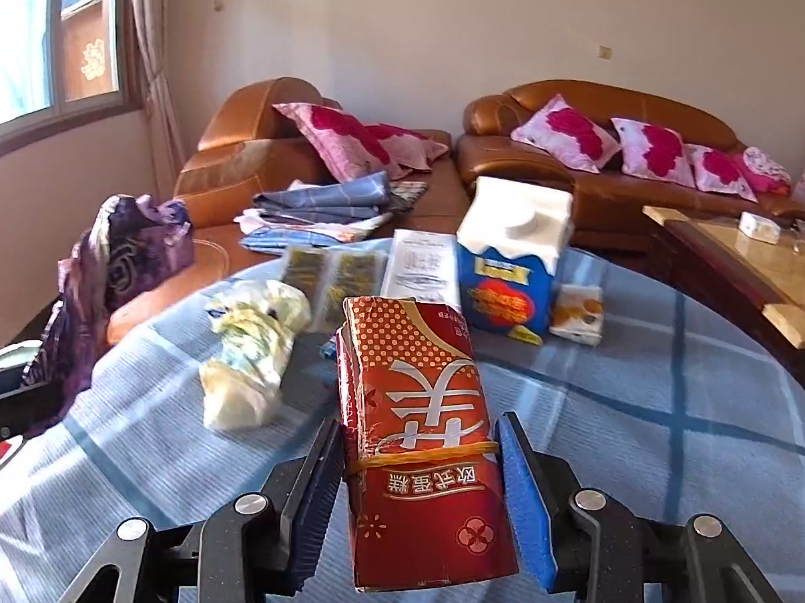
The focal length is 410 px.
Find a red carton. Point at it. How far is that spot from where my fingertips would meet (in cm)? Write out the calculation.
Where the fingertips would meet: at (418, 436), depth ≈ 12.9 cm
Red carton: at (429, 521), depth ≈ 9.7 cm
Ahead = object depth − fingertip depth = 9.7 − 12.9 = -3.2 cm
Right of the fingertips ≈ 0.3 cm
Down from the fingertips ≈ 1.5 cm
Straight-line distance = √(ahead² + right² + down²) = √((-3.2)² + 0.3² + 1.5²) = 3.5 cm
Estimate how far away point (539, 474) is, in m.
0.087
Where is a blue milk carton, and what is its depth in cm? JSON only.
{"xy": [514, 229], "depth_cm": 26.0}
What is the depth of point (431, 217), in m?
1.107
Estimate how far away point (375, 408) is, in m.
0.113
